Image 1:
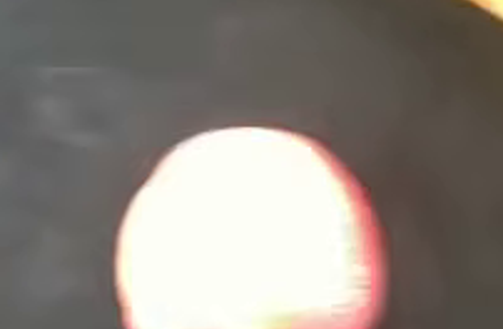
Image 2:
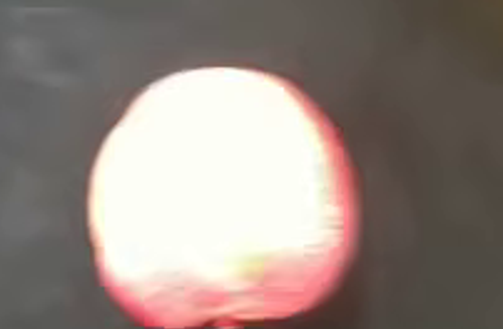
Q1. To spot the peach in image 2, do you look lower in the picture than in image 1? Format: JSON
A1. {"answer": "no"}

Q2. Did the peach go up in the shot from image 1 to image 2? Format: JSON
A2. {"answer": "yes"}

